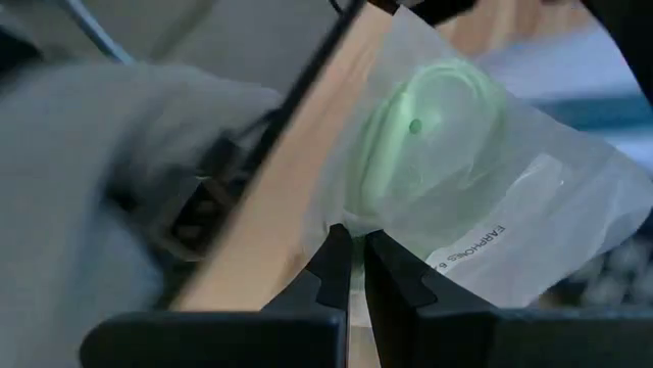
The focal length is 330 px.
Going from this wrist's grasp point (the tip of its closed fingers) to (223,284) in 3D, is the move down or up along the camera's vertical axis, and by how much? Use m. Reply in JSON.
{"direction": "down", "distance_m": 0.043}

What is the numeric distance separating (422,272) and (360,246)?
0.025 meters

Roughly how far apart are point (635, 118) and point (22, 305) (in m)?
0.405

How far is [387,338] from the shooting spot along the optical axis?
0.076 metres

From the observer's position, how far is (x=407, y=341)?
2.46 inches

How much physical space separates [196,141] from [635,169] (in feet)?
0.862

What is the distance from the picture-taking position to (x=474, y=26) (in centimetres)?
28.9

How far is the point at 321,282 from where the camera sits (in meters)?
0.067

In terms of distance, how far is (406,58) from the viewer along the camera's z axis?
0.352ft

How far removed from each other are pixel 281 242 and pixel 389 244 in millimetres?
134

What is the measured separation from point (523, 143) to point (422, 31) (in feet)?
0.172

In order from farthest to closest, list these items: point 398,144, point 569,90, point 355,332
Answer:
1. point 569,90
2. point 355,332
3. point 398,144

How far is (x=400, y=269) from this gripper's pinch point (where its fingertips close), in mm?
36

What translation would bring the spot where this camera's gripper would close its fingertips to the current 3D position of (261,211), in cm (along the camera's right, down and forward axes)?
(-5.5, -0.1, 11.7)

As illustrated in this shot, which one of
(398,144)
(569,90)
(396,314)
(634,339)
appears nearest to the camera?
(634,339)

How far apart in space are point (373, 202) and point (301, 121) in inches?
6.81

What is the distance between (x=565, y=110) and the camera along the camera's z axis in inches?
9.03

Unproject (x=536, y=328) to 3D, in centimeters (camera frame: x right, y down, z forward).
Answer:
(2.2, 1.5, 3.4)

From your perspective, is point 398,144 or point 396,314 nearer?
point 396,314

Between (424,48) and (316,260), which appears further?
(424,48)

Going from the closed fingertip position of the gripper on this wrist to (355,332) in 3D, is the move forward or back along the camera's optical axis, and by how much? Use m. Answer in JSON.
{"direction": "forward", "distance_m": 0.070}

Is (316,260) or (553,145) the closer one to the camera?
(316,260)

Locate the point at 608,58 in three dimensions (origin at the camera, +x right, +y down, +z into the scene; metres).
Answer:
(0.212, -0.095, 0.245)

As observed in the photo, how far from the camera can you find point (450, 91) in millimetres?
106

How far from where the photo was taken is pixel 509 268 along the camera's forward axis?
0.400 feet

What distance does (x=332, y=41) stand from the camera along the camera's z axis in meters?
0.308

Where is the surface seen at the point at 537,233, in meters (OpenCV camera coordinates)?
(0.078, 0.018, 0.121)
